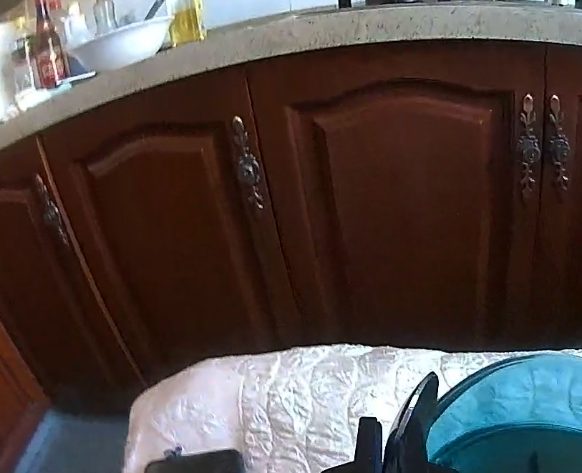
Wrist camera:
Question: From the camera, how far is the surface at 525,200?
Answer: 581 millimetres

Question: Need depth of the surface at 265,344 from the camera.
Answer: 808 millimetres

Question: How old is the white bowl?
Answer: The photo doesn't show how old the bowl is, so I can't tell.

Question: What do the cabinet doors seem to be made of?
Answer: They seem to be made of dark reddish-brown wood.

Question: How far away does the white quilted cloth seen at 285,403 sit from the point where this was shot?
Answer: 273 millimetres

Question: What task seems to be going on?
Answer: Unclear, perhaps handling something in a kitchen.

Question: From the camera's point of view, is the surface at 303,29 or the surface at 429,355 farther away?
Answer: the surface at 303,29

